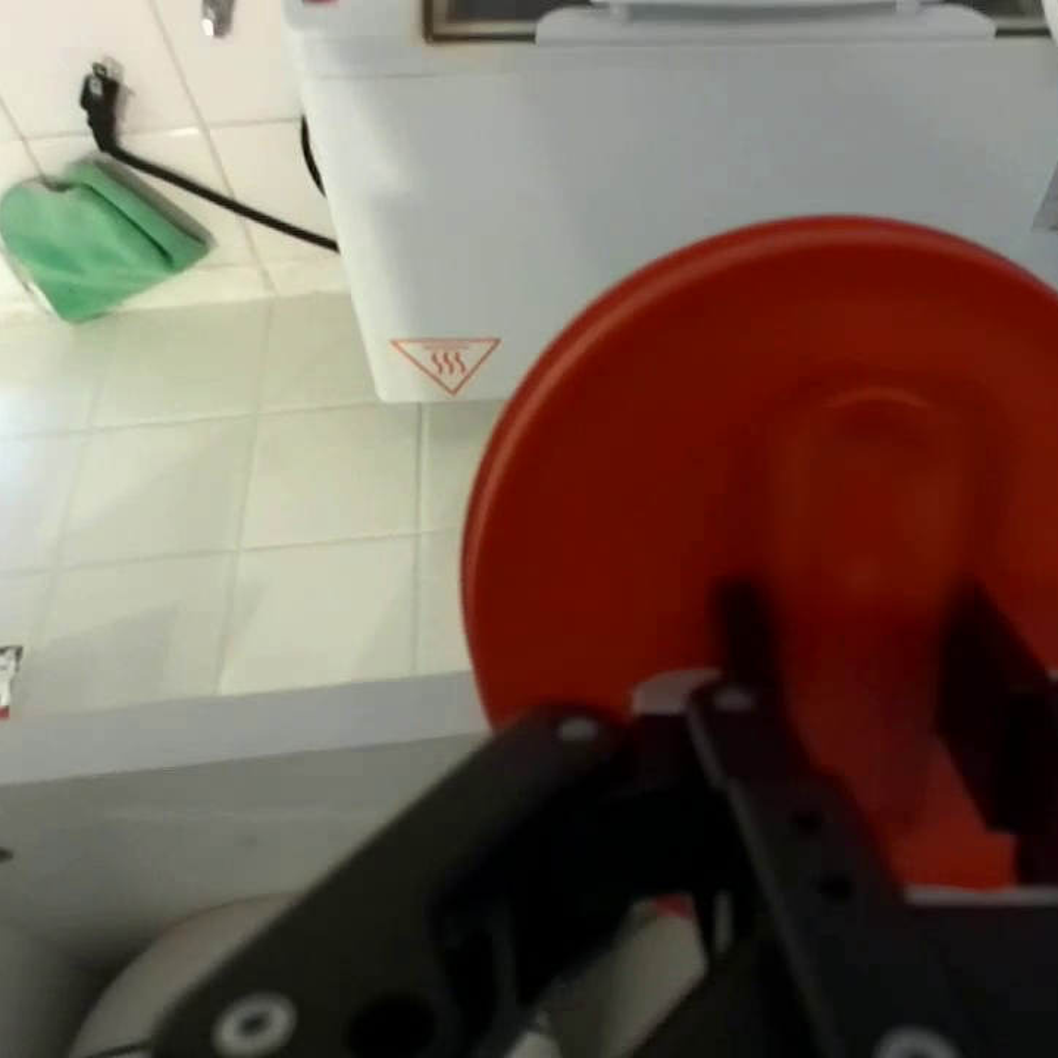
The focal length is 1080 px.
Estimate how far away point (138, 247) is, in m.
0.727
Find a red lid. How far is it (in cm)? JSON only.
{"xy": [836, 420], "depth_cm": 15.0}
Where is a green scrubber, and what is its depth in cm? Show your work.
Position in the image: (91, 237)
Endpoints: (67, 171), (132, 295)
Apparent size = sqrt((132 - 67)^2 + (295 - 171)^2) = 140 px
True size: about 9.4 cm
Distance = focal length * true size / apparent size = 1080 * 9.4 / 140 = 72.5 cm
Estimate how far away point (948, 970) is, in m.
0.084
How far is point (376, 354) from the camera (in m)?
0.576
